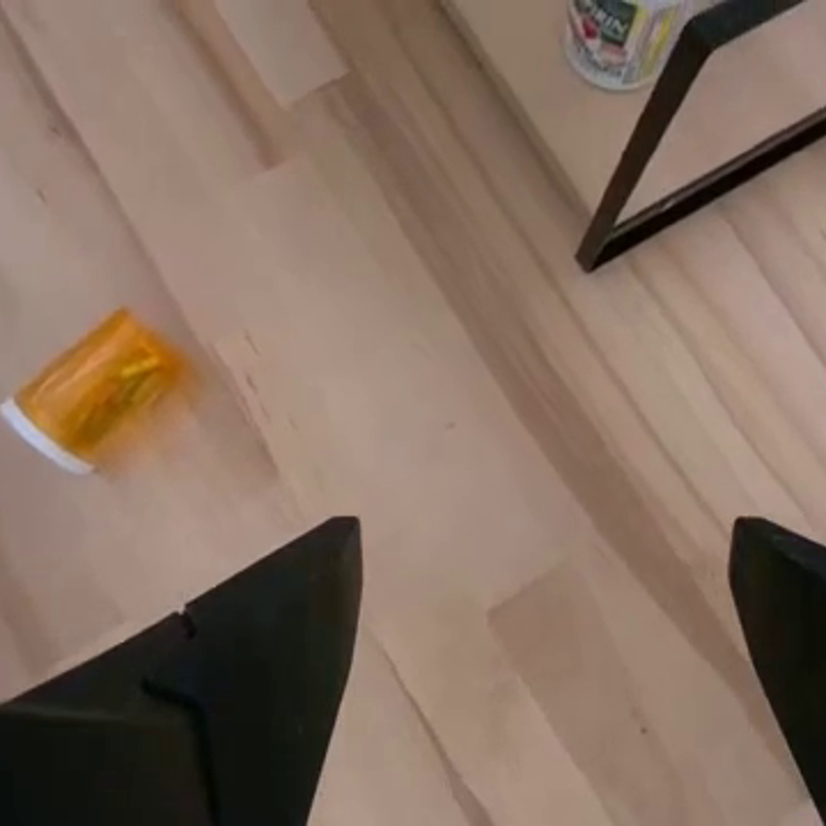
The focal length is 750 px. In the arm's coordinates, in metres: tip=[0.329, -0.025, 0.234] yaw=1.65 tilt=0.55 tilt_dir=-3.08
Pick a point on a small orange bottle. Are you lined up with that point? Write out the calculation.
Small orange bottle: at (106, 379)
Where the gripper would land: (502, 556)
Offset right in the picture: about -0.174 m
Offset up in the picture: about 0.075 m
Picture right, in the arm's axes = (cos(yaw), sin(yaw)) = (cos(1.65), sin(1.65)) = (-0.079, 0.997)
Picture up, in the arm's axes = (-sin(yaw), cos(yaw)) = (-0.997, -0.079)
Move = offset right * picture right + offset up * picture up = -0.174 * (-0.079, 0.997) + 0.075 * (-0.997, -0.079) = (-0.061, -0.179) m
Goal = tip + move = (0.329, -0.025) + (-0.061, -0.179) = (0.268, -0.204) m
Distance to move = sqrt((-0.061)^2 + (-0.179)^2) = 0.189 m
Lined up (within 0.02 m)? 0.189 >= 0.02, so no
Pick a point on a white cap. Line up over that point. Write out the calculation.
White cap: at (14, 416)
Where the gripper would land: (502, 556)
Offset right in the picture: about -0.204 m
Offset up in the picture: about 0.056 m
Picture right, in the arm's axes = (cos(yaw), sin(yaw)) = (cos(1.65), sin(1.65)) = (-0.079, 0.997)
Picture up, in the arm's axes = (-sin(yaw), cos(yaw)) = (-0.997, -0.079)
Move = offset right * picture right + offset up * picture up = -0.204 * (-0.079, 0.997) + 0.056 * (-0.997, -0.079) = (-0.040, -0.208) m
Goal = tip + move = (0.329, -0.025) + (-0.040, -0.208) = (0.289, -0.233) m
Distance to move = sqrt((-0.040)^2 + (-0.208)^2) = 0.212 m
Lined up before the move (within 0.02 m)? 0.212 >= 0.02, so no
